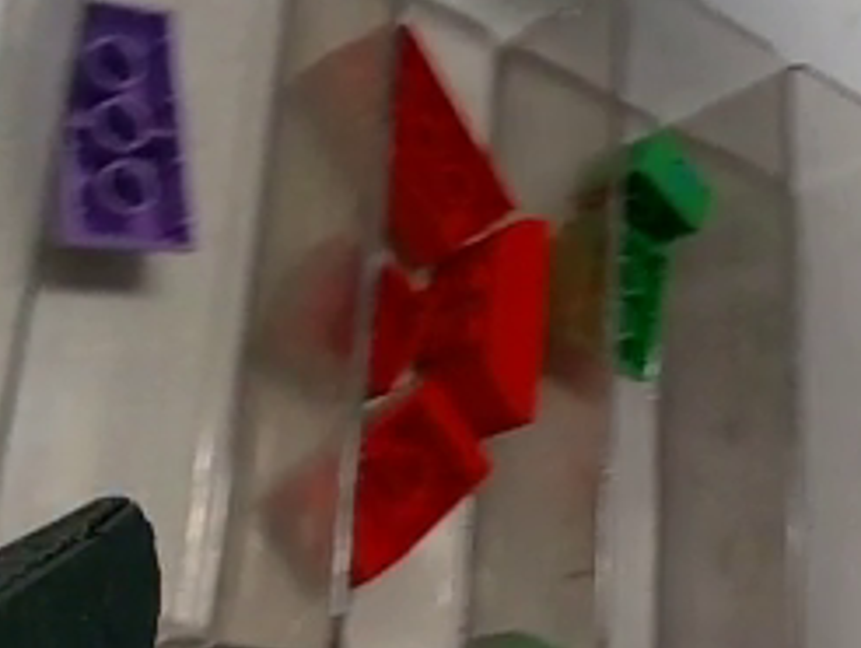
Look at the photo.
Is the purple lego at (120, 141) narrow enough for the fingers, given they open to 1 centimetre?
nope
Horizontally speaking, does the purple lego at (120, 141) need to move left or right to be in the middle of the image?
right
